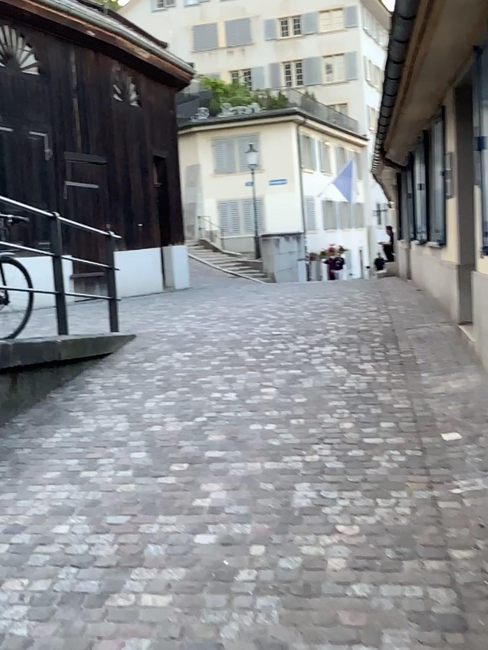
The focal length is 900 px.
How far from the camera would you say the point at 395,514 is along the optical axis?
145 inches

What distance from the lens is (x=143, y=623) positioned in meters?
2.90

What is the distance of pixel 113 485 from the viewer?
13.8ft

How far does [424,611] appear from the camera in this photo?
289 cm

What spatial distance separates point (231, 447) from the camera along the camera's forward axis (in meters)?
4.75

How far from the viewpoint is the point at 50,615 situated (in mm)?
2988

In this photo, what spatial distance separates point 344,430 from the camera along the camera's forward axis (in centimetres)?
498

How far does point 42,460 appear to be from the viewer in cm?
464

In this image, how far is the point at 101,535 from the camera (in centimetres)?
362

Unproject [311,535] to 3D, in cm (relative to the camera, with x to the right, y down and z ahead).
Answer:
(26, 82, 352)
